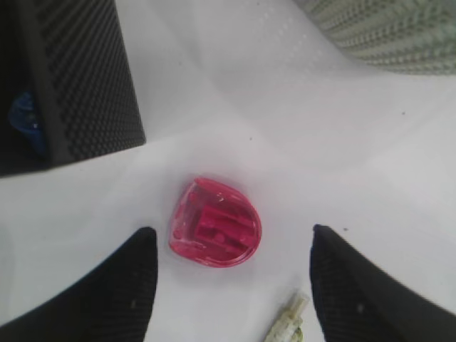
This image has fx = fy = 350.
Is the breadth of the sharpener at (214, 232) smaller than 30mm? no
How far is the sharpener at (214, 232) from me, looking through this camera? roughly 157mm
